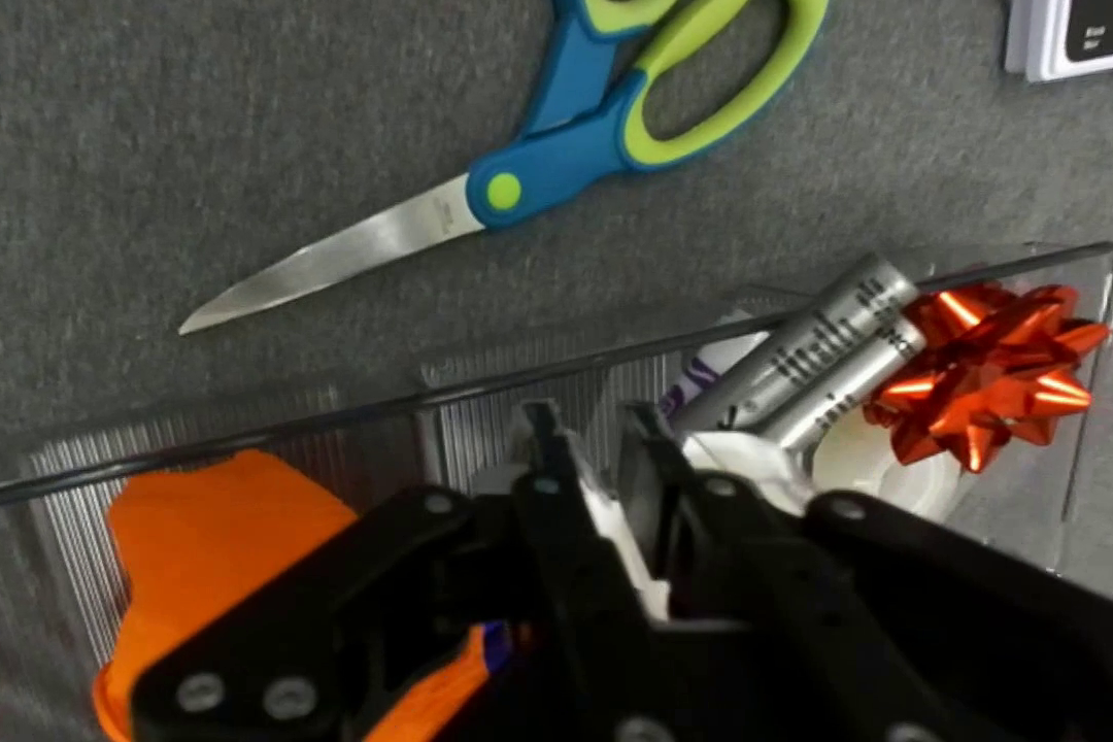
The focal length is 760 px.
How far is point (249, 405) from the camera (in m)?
0.21
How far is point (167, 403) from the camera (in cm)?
20.5
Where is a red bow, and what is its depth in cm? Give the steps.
Position in the image: (986, 372)
Opposite edges: (986, 284), (986, 467)
Span in pixels = 467 − 284 = 183 px
True span ≈ 5.3 cm
Distance from the camera = focal length × true span / span in pixels = 760 × 5.3 / 183 = 22.0 cm
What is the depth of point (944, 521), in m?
0.32
